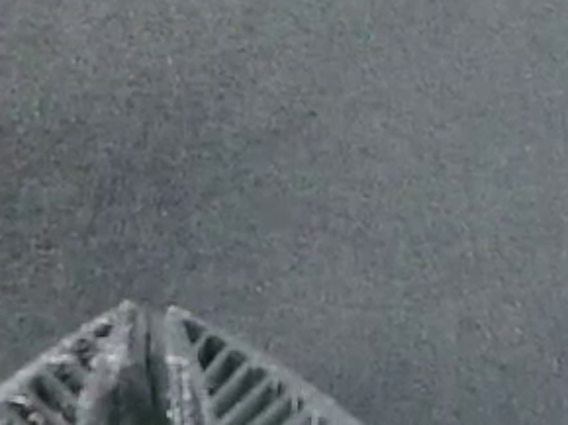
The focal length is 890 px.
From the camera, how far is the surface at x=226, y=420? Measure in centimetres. Roughly 10.7 centimetres.
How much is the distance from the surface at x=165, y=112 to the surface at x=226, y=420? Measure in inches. ~5.6 inches
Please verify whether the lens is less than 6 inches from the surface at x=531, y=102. no
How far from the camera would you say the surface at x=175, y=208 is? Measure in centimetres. Maybe 22.4 centimetres.
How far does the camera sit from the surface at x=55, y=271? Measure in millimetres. I'd estimate 211 millimetres.
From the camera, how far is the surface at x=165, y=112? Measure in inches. It's roughly 9.3 inches from the lens.
